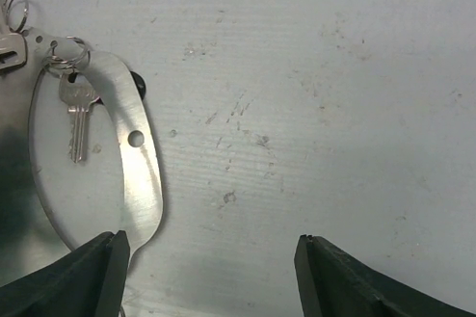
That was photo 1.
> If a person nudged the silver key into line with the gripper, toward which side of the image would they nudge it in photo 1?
right
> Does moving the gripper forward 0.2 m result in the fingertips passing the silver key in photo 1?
yep
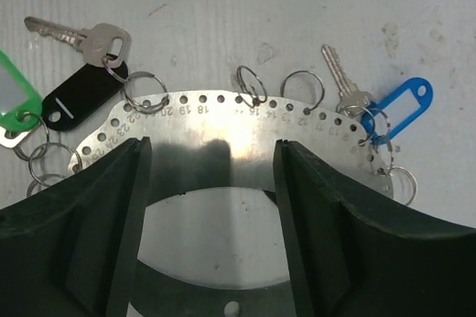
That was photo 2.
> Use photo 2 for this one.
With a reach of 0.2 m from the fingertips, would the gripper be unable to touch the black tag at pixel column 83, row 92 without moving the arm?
nope
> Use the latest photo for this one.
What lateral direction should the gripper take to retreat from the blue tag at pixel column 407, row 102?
left
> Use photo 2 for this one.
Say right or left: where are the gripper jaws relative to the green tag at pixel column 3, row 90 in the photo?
right
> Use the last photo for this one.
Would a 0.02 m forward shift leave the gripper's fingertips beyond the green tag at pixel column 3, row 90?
nope
